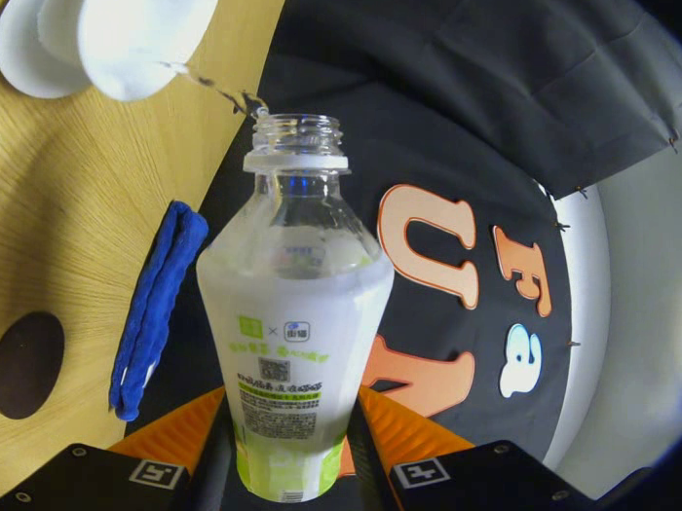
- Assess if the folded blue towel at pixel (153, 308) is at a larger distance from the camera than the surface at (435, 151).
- no
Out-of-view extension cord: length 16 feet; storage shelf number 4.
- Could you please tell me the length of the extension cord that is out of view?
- The extension cord is 16 feet long, according to the note provided.
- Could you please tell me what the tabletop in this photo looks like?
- The tabletop is a light, yellowish-brown surface with a wood grain pattern.
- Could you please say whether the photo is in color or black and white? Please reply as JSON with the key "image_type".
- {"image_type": "color"}
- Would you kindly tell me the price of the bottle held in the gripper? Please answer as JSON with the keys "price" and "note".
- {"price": null, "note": "I'm sorry, but the price can't be told from this photo."}
